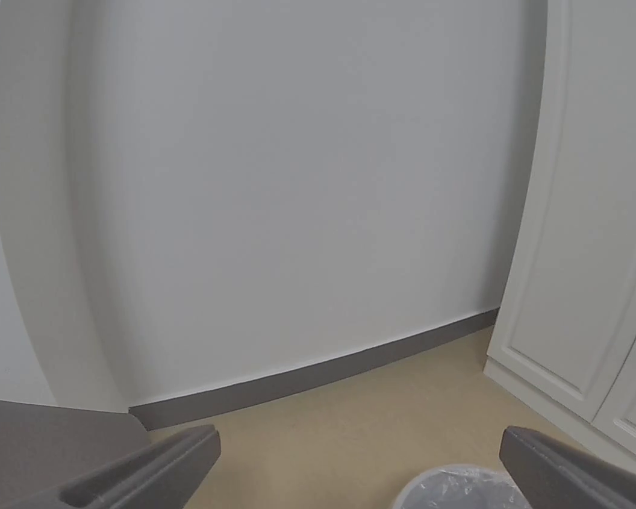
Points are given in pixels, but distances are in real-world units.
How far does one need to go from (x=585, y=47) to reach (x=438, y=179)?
1.770ft

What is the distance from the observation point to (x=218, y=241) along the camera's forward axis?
659 mm

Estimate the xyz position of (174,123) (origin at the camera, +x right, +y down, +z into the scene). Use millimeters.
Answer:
(-276, -251, 553)

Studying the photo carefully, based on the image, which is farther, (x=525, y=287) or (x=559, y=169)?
(x=525, y=287)

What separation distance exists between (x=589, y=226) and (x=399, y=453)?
73.6 cm

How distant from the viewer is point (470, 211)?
0.956 meters

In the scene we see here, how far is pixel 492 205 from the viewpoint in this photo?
0.999 m

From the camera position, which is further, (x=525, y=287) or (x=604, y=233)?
(x=525, y=287)

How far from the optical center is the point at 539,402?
0.724 metres

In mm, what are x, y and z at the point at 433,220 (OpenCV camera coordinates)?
(348, -107, 898)

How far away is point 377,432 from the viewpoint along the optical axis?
0.726 metres

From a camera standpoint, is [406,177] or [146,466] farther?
[406,177]

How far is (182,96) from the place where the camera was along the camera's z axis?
54.2 centimetres

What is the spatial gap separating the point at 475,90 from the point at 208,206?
2.706 feet

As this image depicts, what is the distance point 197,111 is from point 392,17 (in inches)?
20.19

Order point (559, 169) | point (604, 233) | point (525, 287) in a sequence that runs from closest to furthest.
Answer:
point (604, 233) < point (559, 169) < point (525, 287)

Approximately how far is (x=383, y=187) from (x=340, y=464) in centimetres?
69.8

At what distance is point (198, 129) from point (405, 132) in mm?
500

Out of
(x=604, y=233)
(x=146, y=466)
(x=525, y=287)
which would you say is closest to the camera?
(x=146, y=466)

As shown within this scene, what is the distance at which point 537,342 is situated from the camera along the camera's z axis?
0.732 m

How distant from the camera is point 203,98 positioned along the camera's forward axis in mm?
560

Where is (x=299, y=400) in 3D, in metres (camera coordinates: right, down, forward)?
(-0.061, 0.422, 0.845)

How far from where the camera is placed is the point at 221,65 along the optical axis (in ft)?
1.809
